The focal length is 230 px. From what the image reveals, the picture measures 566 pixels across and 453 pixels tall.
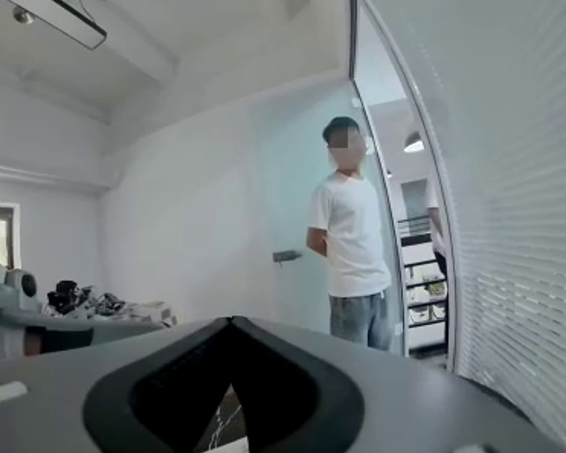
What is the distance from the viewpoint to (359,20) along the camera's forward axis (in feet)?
3.53

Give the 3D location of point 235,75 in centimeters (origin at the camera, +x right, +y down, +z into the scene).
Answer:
(-43.3, -153.0, 201.5)

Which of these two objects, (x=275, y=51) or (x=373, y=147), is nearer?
(x=373, y=147)

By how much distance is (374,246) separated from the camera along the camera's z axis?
1166 mm

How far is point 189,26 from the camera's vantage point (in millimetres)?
1812

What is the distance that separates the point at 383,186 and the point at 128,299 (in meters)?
2.78

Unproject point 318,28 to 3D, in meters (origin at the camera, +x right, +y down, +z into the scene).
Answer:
(0.430, -1.927, 1.838)

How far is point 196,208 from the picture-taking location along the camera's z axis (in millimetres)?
2051

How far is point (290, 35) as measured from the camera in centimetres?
190.4

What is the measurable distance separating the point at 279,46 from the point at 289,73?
0.39 metres

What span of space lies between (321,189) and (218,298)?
1353 mm

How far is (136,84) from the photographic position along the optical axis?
2.27 metres

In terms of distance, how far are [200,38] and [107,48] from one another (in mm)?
1064

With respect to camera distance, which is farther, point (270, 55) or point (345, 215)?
point (270, 55)

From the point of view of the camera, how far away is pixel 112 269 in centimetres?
231.0

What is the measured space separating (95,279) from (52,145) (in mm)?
1729

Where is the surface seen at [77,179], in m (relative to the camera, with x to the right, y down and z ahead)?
(-2.284, -0.498, 1.918)

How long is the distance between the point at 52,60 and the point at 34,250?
2.12 meters

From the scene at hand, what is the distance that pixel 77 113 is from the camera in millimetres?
2042

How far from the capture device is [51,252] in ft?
5.76

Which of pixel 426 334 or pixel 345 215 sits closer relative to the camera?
pixel 345 215
